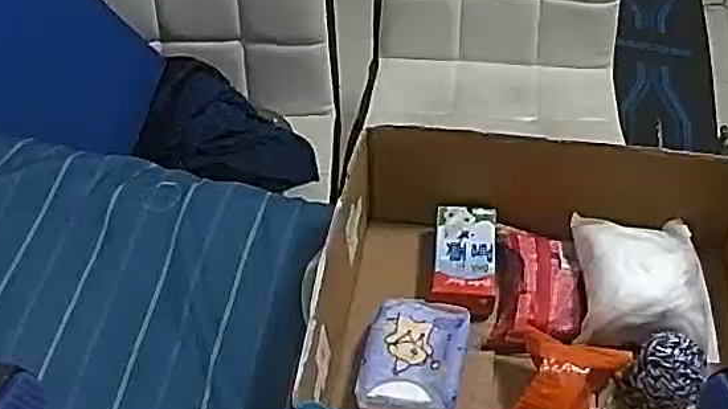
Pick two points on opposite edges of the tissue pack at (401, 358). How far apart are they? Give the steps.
Real size ≈ 7.3 cm
Edges: (360, 350), (462, 370)
Size in the image = √((462 - 360)² + (370 - 350)²) = 104 px
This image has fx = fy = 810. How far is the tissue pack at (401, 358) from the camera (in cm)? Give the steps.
Distance = focal length × real size / size in the image = 810 × 7.3 / 104 = 56.9 cm
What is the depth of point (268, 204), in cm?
70.1
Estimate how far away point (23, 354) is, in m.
0.57
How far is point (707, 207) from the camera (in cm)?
61.4
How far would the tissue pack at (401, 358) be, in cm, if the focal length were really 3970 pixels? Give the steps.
Distance = focal length × real size / size in the image = 3970 × 7.3 / 104 = 278.7 cm
